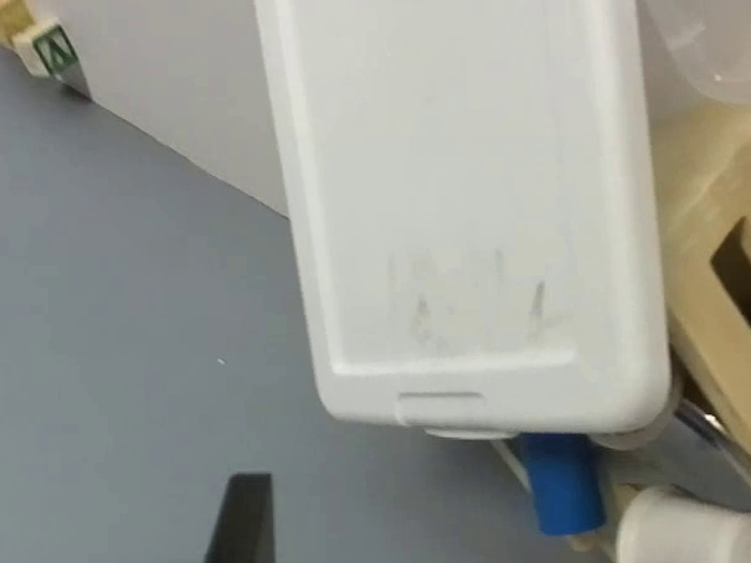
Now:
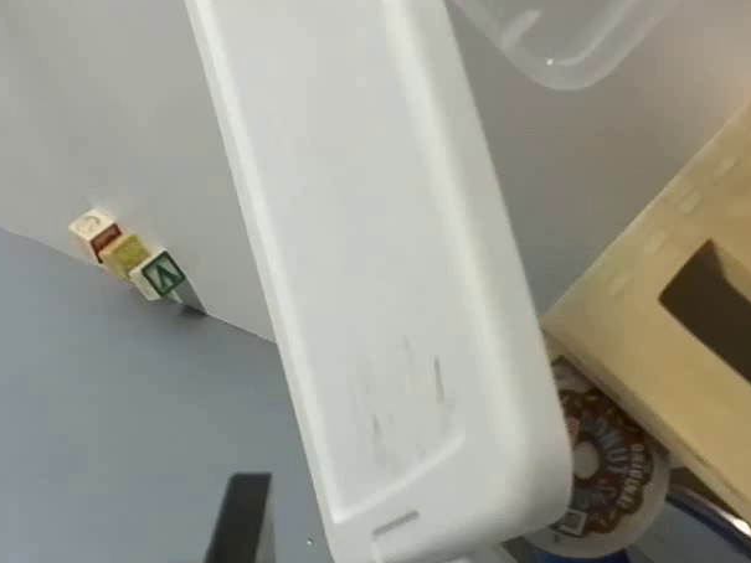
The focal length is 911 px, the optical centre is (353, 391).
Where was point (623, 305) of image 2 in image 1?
[688, 263]
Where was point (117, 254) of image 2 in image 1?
[0, 15]
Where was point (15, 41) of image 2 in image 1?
out of view
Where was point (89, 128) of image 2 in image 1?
out of view
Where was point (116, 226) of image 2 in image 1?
out of view
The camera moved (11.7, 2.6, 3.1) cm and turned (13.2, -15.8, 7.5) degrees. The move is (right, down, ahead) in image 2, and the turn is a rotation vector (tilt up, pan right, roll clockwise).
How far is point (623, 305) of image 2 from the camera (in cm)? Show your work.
Same point in image 1: (688, 263)
Lens distortion: small
Corrected for the turn = (688, 263) rotated by (-13.2, 15.8, -7.5) degrees = (998, 404)
Parallax in x = 998 - 623 = 375 px
Pixels from centre = 998 - 353 = 645 px
Depth = (focal length × move right - pixels from centre × move ahead) / parallax = (911 × 11.7 - 645 × 3.1) / 375 = (10658.7 - 1999.5) / 375 = 8659.2 / 375 = 23.1 cm
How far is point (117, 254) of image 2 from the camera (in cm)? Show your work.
Same point in image 1: (0, 15)
Lens distortion: small
Corrected for the turn = (0, 15) rotated by (-13.2, 15.8, -7.5) degrees = (252, 287)
Parallax in x = 252 - 117 = 135 px
Pixels from centre = 252 - 353 = -101 px
Depth = (focal length × move right - pixels from centre × move ahead) / parallax = (911 × 11.7 - (-101) × 3.1) / 135 = (10658.7 - (-313.1)) / 135 = 10971.8 / 135 = 81.3 cm
